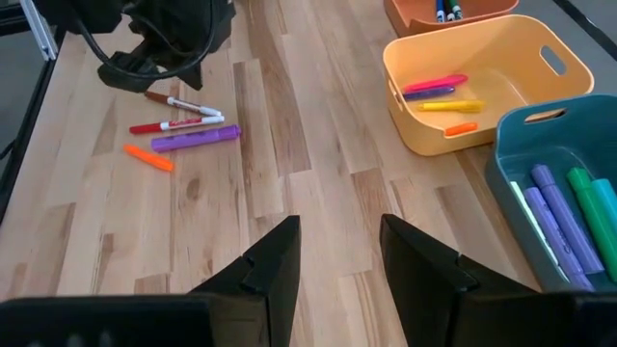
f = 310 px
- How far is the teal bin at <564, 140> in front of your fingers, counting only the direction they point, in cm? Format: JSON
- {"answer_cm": 25.9}
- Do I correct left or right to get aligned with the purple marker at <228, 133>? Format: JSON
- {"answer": "left"}
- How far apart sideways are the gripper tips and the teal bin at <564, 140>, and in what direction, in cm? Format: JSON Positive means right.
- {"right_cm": 28.4}
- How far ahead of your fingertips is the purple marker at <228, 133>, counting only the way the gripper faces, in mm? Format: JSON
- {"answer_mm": 321}
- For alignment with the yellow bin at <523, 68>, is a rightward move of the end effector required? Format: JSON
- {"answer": true}
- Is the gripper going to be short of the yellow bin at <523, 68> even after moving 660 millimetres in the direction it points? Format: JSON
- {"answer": false}
